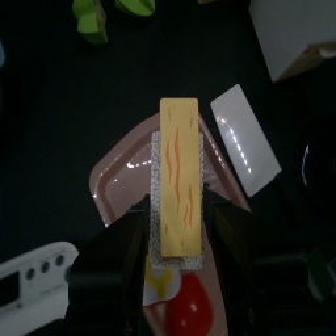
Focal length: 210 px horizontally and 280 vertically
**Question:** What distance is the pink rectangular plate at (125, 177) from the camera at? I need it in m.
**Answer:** 0.250 metres

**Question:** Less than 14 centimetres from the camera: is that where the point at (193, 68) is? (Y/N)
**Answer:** N

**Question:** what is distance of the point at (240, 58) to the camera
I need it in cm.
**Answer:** 27.8 centimetres

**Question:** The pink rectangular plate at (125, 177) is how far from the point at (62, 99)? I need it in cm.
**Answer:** 11.2 centimetres

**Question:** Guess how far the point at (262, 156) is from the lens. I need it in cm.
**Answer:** 26.0 centimetres

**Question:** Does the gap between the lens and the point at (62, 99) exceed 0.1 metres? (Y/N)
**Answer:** Y

